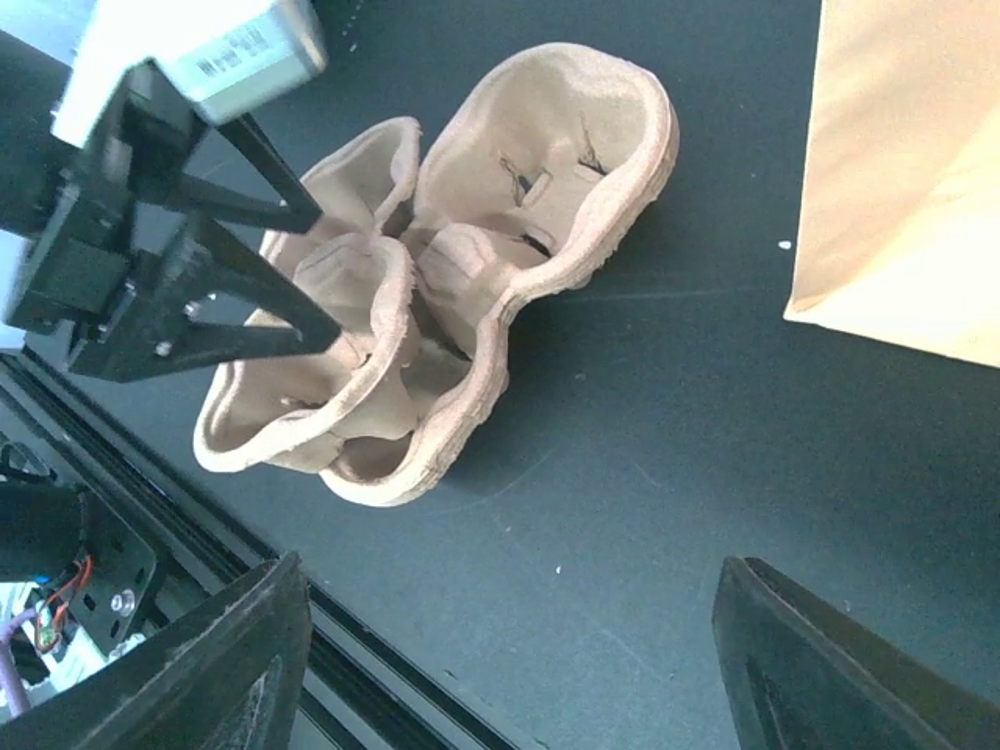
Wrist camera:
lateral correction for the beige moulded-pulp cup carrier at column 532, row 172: 1.1 centimeters to the right
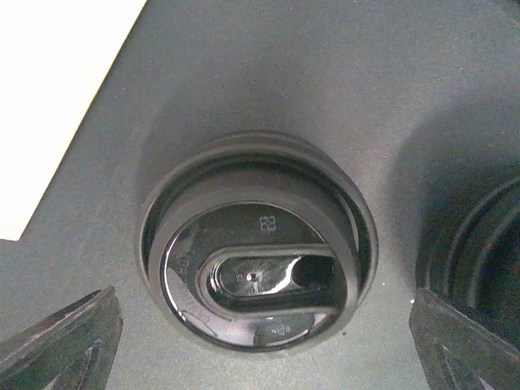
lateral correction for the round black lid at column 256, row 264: 0.3 centimeters to the left
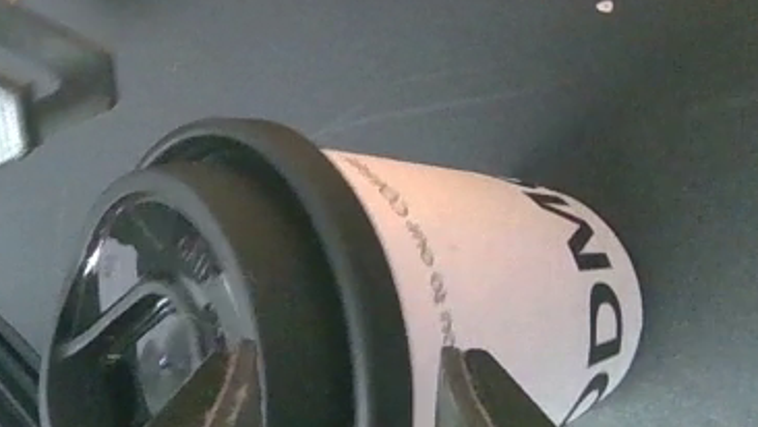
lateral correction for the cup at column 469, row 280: 2.2 centimeters to the right
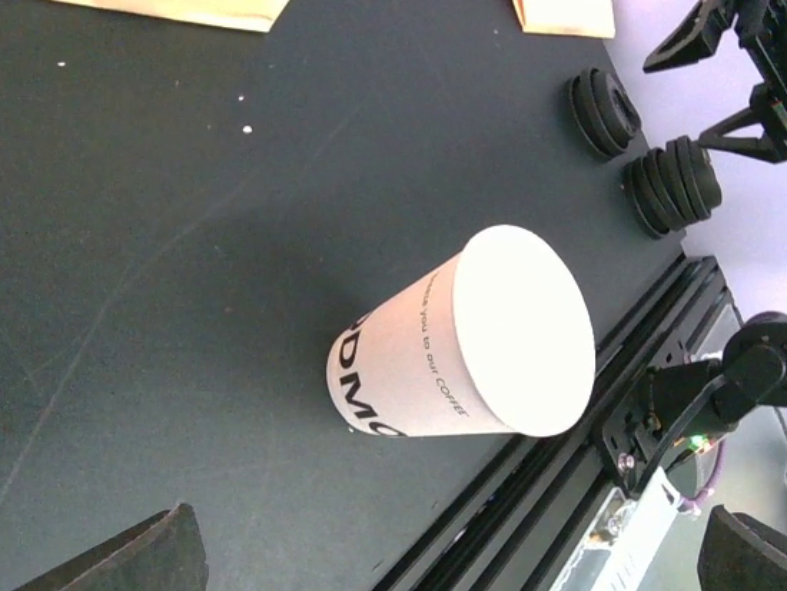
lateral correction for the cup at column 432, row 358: 0.8 centimeters to the left
